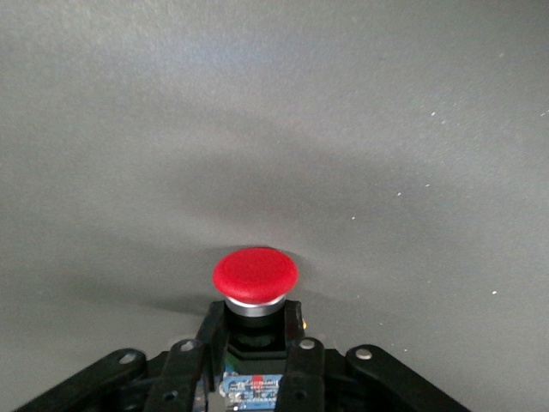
The red button appears at a camera distance of 14.9 cm.
The red button measures 3.9 cm across.
